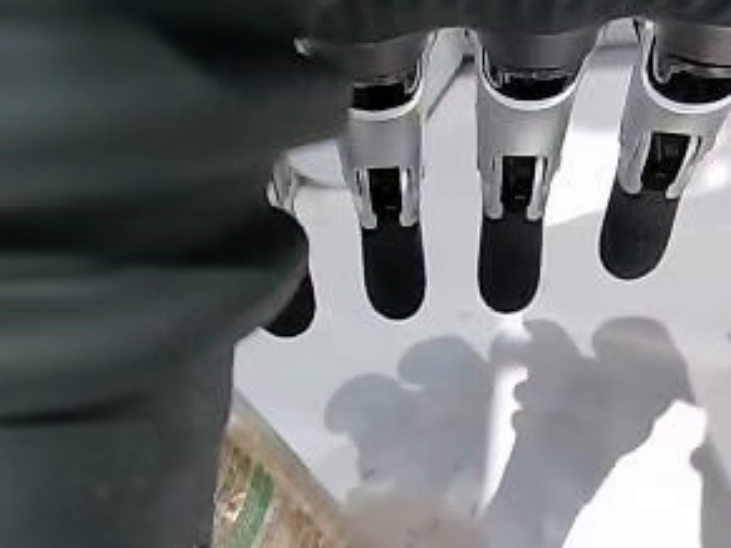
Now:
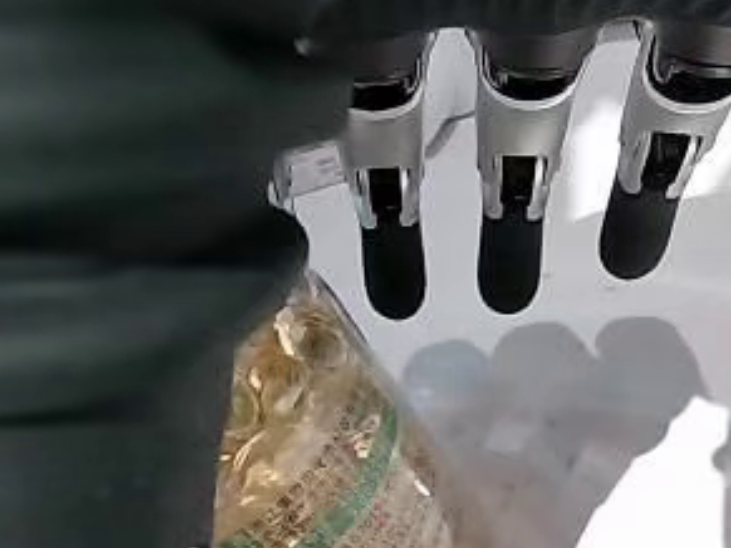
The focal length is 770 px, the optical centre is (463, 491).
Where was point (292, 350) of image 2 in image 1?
hidden
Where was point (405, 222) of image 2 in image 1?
on the gripper
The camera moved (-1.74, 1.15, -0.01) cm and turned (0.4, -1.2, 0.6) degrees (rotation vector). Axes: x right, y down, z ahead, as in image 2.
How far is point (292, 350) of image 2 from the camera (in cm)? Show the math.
Same point in image 1: hidden, so can't triangulate
Depth ≈ 11.3 cm
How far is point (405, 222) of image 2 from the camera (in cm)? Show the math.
Same point in image 1: it moves with the camera, so can't triangulate
Depth ≈ 13.5 cm
